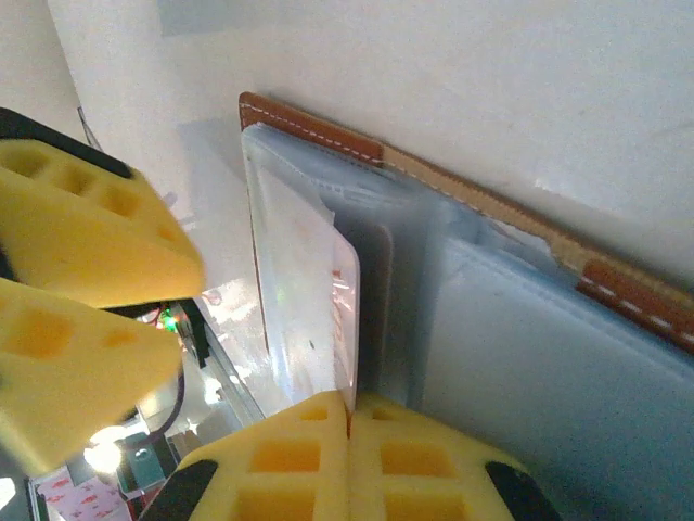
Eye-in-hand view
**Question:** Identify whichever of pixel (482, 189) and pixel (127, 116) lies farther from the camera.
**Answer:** pixel (127, 116)

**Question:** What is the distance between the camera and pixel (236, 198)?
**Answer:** 16.2 centimeters

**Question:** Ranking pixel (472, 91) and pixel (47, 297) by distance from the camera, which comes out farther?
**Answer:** pixel (47, 297)

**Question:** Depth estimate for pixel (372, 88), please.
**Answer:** 7.9 centimeters

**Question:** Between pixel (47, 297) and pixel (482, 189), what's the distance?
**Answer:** 9.0 centimeters

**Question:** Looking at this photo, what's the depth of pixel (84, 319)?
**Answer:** 9.1 centimeters

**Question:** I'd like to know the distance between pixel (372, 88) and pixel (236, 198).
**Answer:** 9.6 centimeters

